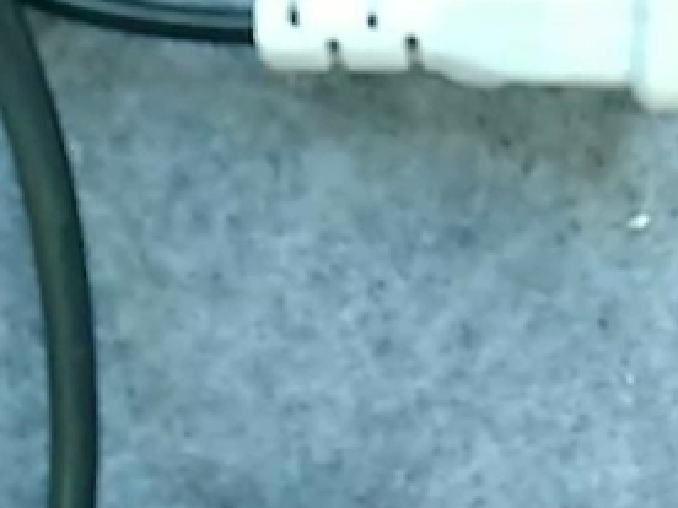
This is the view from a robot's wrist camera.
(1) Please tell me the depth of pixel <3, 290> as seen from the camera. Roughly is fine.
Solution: Looks like 13 cm.
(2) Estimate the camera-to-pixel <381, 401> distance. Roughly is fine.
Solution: Roughly 13 cm from the viewpoint.
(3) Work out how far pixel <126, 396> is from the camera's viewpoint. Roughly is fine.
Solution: Maybe 13 cm.
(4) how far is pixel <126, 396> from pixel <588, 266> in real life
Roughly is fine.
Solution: Around 5 cm, point to point.
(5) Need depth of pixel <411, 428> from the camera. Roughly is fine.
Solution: About 13 cm.
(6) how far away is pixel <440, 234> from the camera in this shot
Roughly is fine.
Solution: Estimated at 13 cm.
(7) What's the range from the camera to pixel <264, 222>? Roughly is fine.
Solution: It's about 13 cm away.
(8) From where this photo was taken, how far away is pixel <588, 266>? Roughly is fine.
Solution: About 12 cm.
